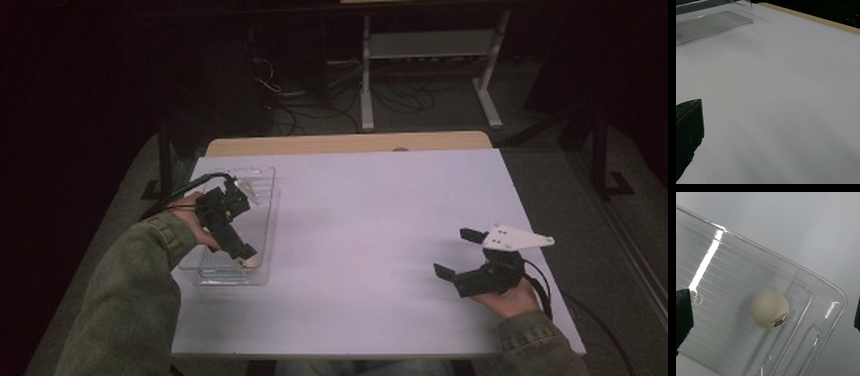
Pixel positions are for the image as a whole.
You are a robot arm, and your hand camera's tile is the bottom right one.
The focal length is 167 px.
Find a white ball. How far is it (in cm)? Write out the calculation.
Location: (769, 308)
Opposite edges: (762, 292), (777, 326)
Span in the image = √((777 − 762)² + (326 − 292)²) = 37 px
Physical span ≈ 4.5 cm
Depth = focal length × physical span / span in the image = 167 × 4.5 / 37 = 20.3 cm
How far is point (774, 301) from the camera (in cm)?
20.0
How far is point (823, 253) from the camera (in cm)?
20.3
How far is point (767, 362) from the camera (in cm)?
21.2
